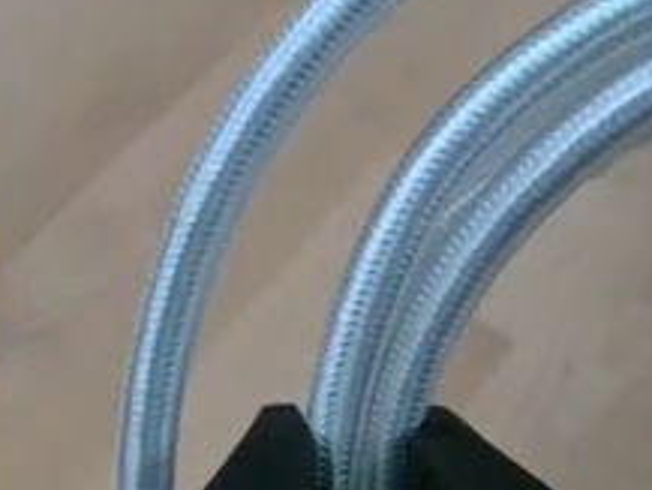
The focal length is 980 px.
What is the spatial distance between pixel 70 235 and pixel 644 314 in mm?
240

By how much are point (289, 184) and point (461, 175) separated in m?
0.337

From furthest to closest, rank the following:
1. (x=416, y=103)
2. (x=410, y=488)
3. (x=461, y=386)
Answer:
(x=416, y=103) > (x=461, y=386) > (x=410, y=488)

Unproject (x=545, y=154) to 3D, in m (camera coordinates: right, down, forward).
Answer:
(0.020, -0.008, 0.093)

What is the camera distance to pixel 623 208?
1.394 ft

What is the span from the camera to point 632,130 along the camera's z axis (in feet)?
0.298

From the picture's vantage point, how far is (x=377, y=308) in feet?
0.322

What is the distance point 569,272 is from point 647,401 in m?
0.061

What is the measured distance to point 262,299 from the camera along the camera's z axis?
0.399 metres

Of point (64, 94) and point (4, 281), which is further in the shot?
point (64, 94)

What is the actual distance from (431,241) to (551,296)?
1.034 feet

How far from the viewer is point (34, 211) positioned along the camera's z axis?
42.1 centimetres

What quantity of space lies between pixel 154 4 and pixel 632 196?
24.8 centimetres

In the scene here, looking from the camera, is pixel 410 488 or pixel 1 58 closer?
pixel 410 488

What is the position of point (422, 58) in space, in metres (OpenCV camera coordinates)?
(0.045, -0.089, 0.471)

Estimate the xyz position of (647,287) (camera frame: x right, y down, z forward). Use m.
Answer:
(0.130, 0.017, 0.404)

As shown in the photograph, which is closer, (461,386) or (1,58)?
(461,386)

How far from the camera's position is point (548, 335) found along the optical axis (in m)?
0.392

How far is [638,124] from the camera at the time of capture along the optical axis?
0.091 meters

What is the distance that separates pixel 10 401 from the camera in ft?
1.223

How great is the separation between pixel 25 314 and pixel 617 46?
0.343 metres

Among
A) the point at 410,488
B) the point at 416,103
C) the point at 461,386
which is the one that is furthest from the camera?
the point at 416,103

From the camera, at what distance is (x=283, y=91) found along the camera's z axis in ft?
0.316
